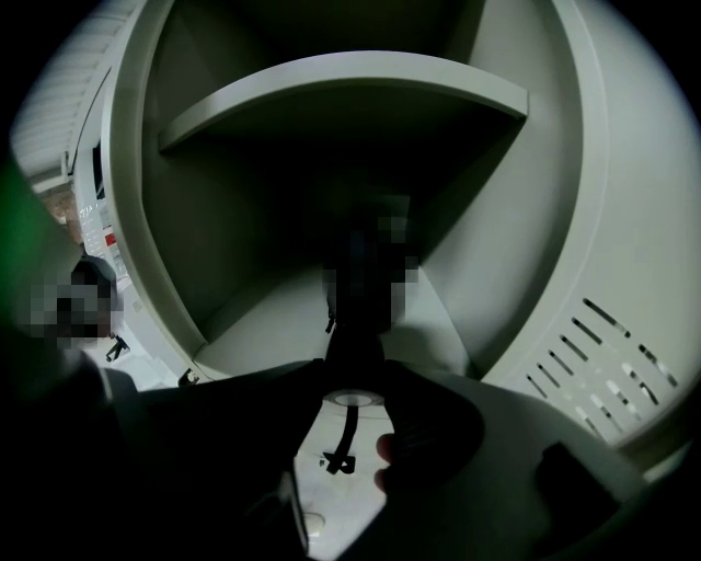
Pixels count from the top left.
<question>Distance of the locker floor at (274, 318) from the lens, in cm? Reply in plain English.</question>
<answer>The locker floor at (274, 318) lies at roughly 17.4 centimeters from the camera.</answer>
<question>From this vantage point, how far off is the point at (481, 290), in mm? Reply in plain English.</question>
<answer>Seen from the camera, the point at (481, 290) lies at a depth of 122 millimeters.</answer>
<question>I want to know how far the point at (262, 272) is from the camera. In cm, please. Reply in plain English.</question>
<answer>Relative to the camera, the point at (262, 272) sits at a depth of 27.1 centimeters.</answer>
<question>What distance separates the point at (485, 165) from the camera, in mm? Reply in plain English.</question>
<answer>The z-distance from the camera to the point at (485, 165) is 104 millimeters.</answer>
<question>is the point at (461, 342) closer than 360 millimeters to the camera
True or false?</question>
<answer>True.</answer>
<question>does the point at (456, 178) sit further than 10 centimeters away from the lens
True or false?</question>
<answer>True.</answer>
